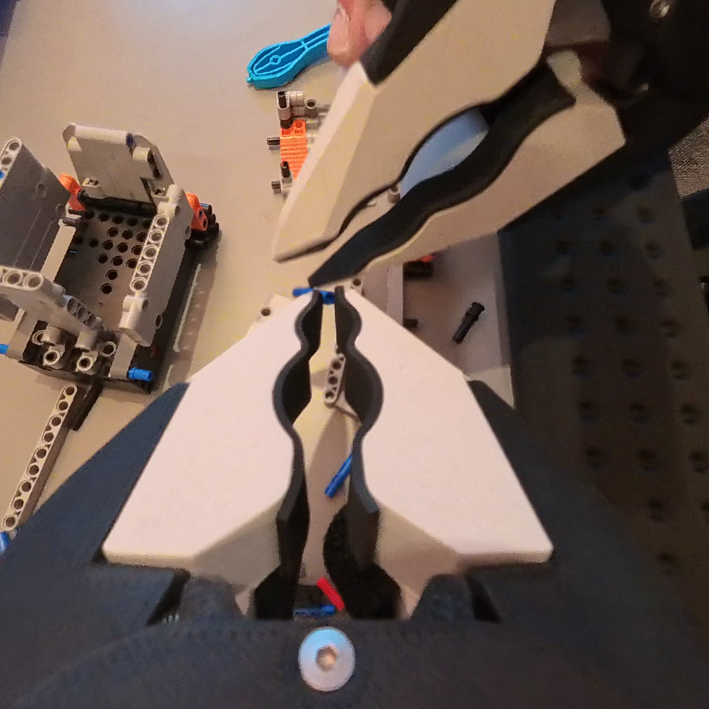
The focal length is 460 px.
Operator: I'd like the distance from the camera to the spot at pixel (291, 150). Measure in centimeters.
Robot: The depth is 27.3 cm.
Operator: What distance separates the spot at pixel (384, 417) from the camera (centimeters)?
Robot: The depth is 8.7 cm.
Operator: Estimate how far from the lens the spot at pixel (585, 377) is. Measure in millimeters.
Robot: I'd say 228 mm.
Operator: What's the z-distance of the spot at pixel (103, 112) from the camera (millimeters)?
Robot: I'd estimate 282 mm.
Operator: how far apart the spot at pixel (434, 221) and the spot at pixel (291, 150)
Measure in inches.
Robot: 6.7 in or so.
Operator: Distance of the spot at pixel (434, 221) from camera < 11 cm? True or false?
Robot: False
